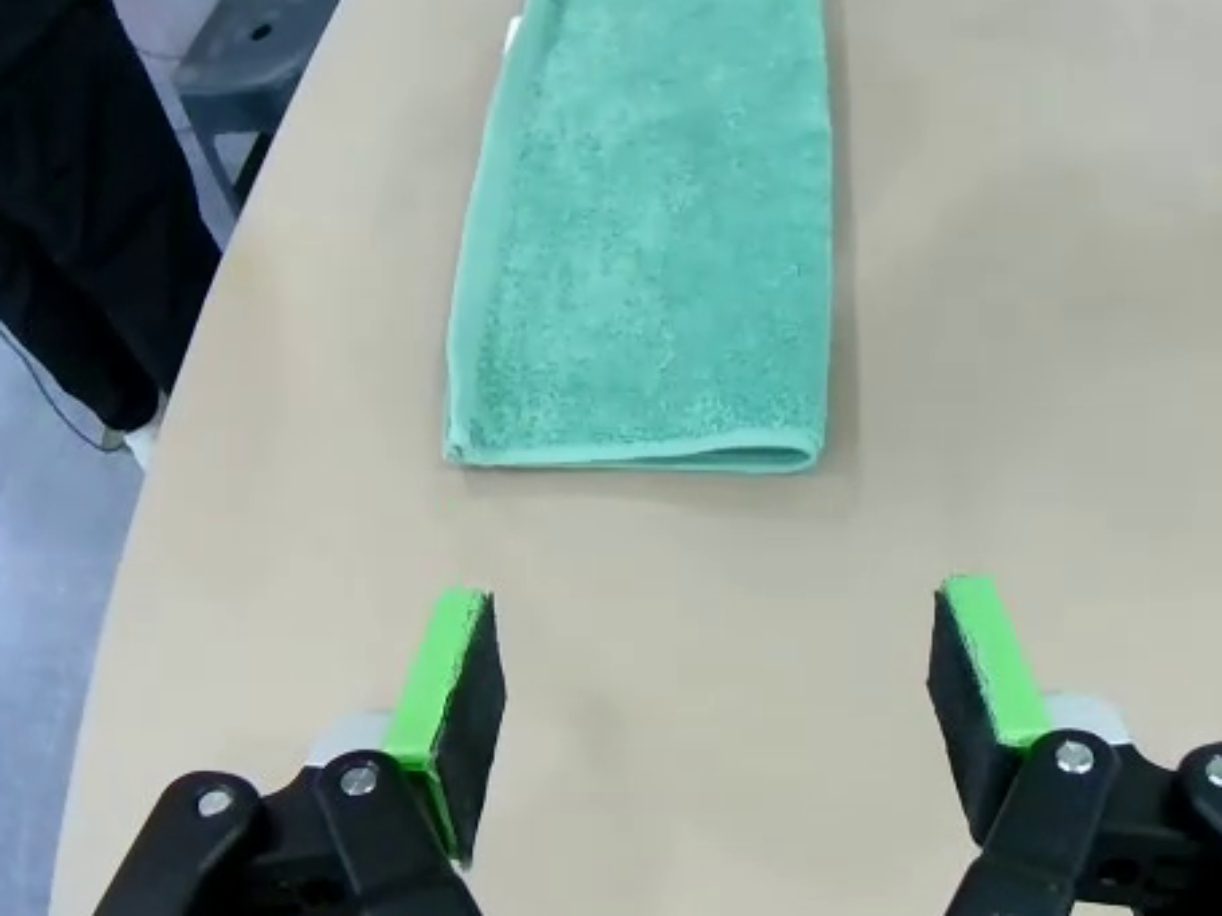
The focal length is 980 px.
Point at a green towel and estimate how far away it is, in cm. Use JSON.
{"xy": [645, 267], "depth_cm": 44.0}
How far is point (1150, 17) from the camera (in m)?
0.512
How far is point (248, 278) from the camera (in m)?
0.475
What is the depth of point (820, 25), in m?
0.502
